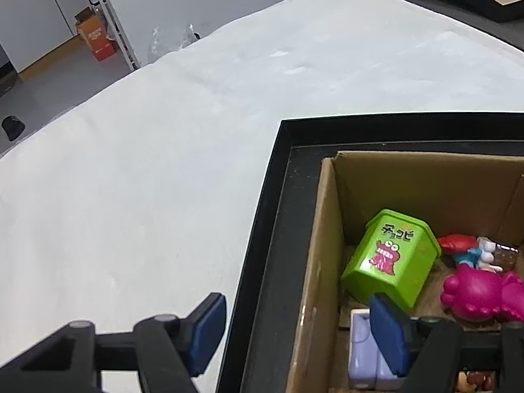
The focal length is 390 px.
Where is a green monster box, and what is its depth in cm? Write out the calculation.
Pixel: (398, 250)
Endpoints: (358, 245), (425, 278)
Size in pixels = √((425 − 358)² + (278 − 245)²) = 75 px
Physical size ≈ 4.8 cm
Distance from the camera = focal length × physical size ÷ size in pixels = 390 × 4.8 ÷ 75 = 25.0 cm
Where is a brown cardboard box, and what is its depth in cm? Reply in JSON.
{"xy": [520, 202], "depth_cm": 22.6}
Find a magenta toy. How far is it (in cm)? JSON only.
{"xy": [477, 294], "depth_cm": 21.8}
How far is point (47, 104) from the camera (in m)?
1.730
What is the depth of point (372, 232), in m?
0.243
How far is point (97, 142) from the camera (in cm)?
49.7
